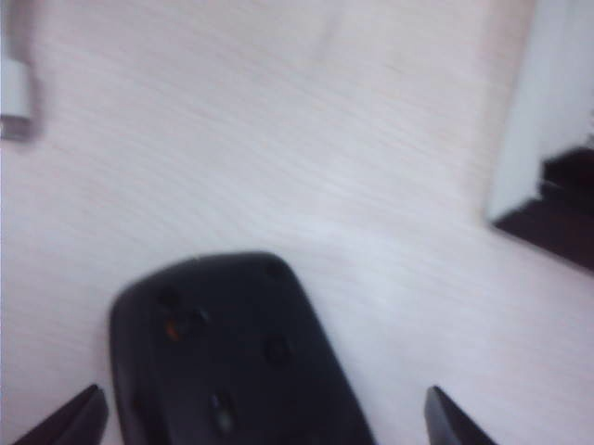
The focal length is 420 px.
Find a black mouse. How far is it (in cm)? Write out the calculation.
Location: (224, 359)
Edge pixels: (111, 349), (331, 349)
Size in the image = 331 − 111 = 220 px
Real size ≈ 5.9 cm
Distance = focal length × real size ÷ size in the image = 420 × 5.9 ÷ 220 = 11.3 cm
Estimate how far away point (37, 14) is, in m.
0.154
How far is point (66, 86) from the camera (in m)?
0.150
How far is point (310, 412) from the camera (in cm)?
11.0
